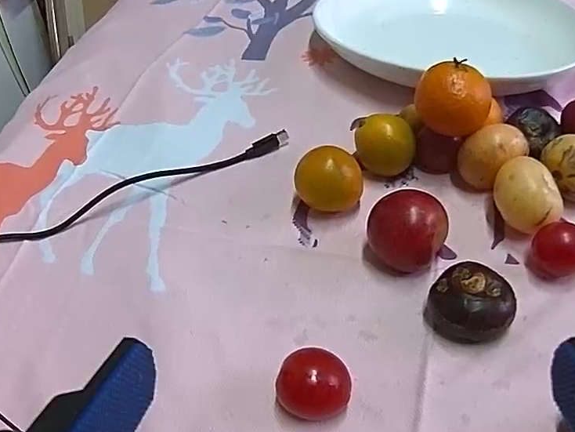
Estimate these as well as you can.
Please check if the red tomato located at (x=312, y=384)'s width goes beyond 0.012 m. yep
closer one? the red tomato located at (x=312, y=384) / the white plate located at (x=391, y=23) red tomato
